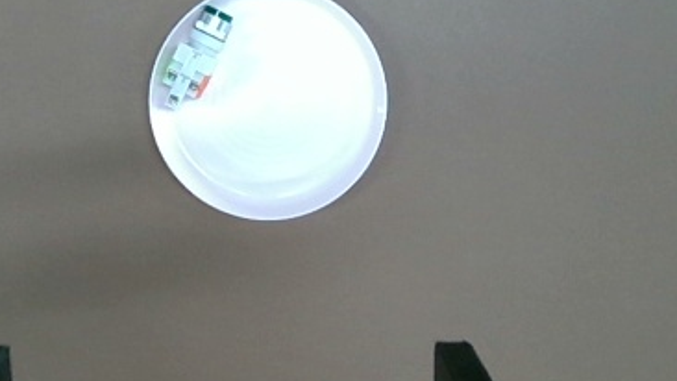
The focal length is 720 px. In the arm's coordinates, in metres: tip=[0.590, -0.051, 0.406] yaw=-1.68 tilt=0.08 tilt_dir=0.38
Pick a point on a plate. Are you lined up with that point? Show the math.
Plate: pixel (285, 126)
Spot straight below the gripper: (270, 146)
Offset right in the image ≈ 0.012 m
Offset up in the image ≈ 0.016 m
Image right, in the arm's axes = (cos(yaw), sin(yaw)) = (cos(-1.68), sin(-1.68)) = (-0.109, -0.994)
Image up, in the arm's axes = (-sin(yaw), cos(yaw)) = (0.994, -0.109)
Move = offset right × image right + offset up × image up = 0.012 × (-0.109, -0.994) + 0.016 × (0.994, -0.109) = (0.015, -0.014) m
Goal = tip + move = (0.590, -0.051) + (0.015, -0.014) = (0.605, -0.065) m
Length of the move = √(0.015² + (-0.014)²) = 0.021 m
Lined up (within 0.02 m)? 0.021 ≥ 0.02, so no
